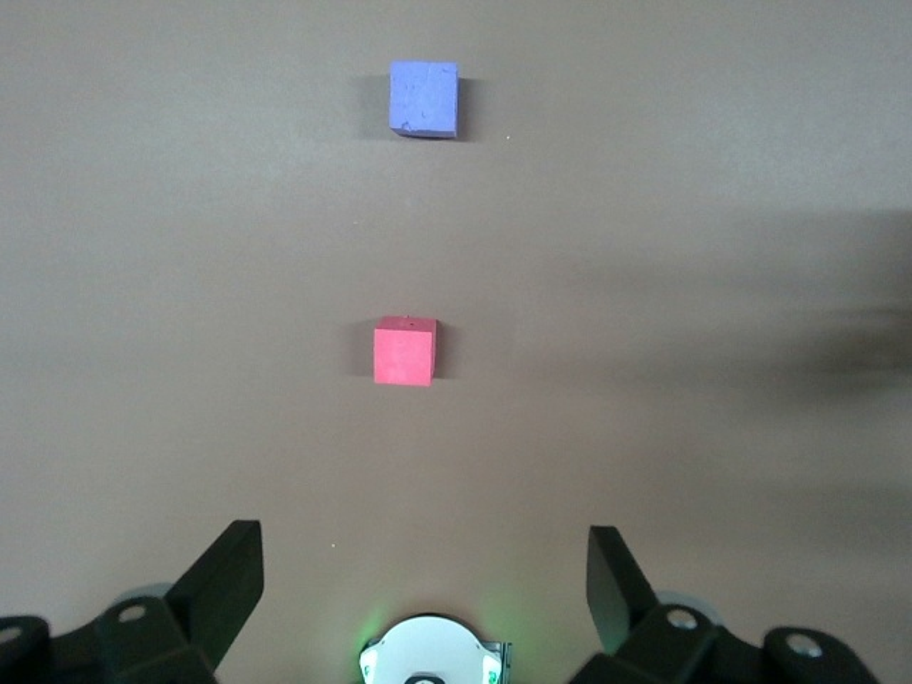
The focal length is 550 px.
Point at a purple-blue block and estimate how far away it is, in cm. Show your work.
Pixel: (422, 86)
Endpoints: (391, 98), (457, 100)
Apparent span = sqrt((457 - 391)**2 + (100 - 98)**2) = 66 px
Actual span ~ 6.0 cm
Distance from the camera = focal length * actual span / apparent span = 550 * 6.0 / 66 = 50.0 cm
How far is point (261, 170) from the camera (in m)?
0.58
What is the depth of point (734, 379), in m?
0.63
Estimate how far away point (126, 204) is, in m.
0.60
